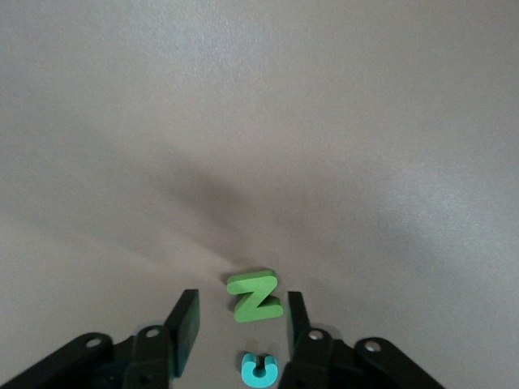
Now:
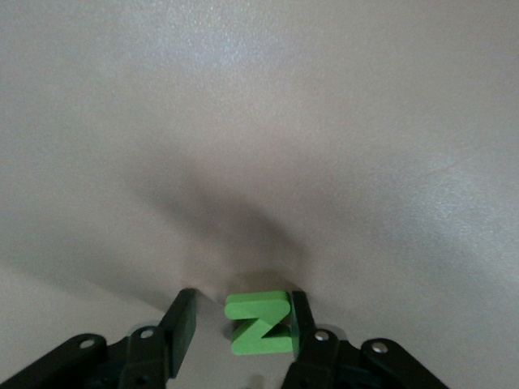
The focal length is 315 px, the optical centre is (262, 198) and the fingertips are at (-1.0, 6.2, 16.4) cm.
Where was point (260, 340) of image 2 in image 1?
[256, 309]
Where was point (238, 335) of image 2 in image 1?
[238, 307]
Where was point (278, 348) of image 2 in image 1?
[270, 314]
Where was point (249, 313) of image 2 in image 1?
[246, 288]
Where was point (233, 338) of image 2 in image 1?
[233, 308]
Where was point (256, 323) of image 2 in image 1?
[252, 296]
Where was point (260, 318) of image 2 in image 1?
[255, 291]
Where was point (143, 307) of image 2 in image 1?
[154, 279]
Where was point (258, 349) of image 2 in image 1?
[254, 317]
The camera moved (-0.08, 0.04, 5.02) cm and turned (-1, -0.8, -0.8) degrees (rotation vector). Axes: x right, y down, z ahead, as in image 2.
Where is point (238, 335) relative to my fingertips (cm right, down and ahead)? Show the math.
Match in image 1: (238, 307)
Lens distortion: small
Without the rotation = (238, 307) rotated by (1, 0.8, 0.8) degrees = (241, 300)
Parallax in y = 300 - 335 = -35 px
Pixels from centre = 300 - 198 = 102 px
Depth = (focal length * move down - pixels from centre * move ahead) / parallax = (315 * 0.04 - 102 * 5.02) / (-35) = (12.6 - 512.04) / (-35) = -499.44 / (-35) = 14.3 cm
Right of the camera = (x - centre x) * depth / focal length = (238 - 262) * 14.3 / 315 = -1.1 cm
Down from the camera = (y - centre y) * depth / focal length = (335 - 198) * 14.3 / 315 = 6.2 cm
Offset = (right, down, depth) - fingertips = (-1.1, 6.2, 14.3) - (-1.0, 6.2, 16.4) = (-0.1, 0.0, -2.1) cm
Between the fingers? yes
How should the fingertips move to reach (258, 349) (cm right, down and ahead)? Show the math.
Match in image 1: (254, 317)
Lens distortion: small
Without the rotation = (254, 317) rotated by (1, 0.8, 0.8) degrees = (257, 311)
Parallax in y = 311 - 349 = -38 px
Pixels from centre = 311 - 198 = 113 px
Depth = (focal length * move down - pixels from centre * move ahead) / parallax = (315 * 0.04 - 113 * 5.02) / (-38) = (12.6 - 567.26) / (-38) = -554.66 / (-38) = 14.6 cm
Right of the camera = (x - centre x) * depth / focal length = (258 - 262) * 14.6 / 315 = -0.2 cm
Down from the camera = (y - centre y) * depth / focal length = (349 - 198) * 14.6 / 315 = 7.0 cm
Offset = (right, down, depth) - fingertips = (-0.2, 7.0, 14.6) - (-1.0, 6.2, 16.4) = (0.8, 0.8, -1.8) cm
Between the fingers? yes
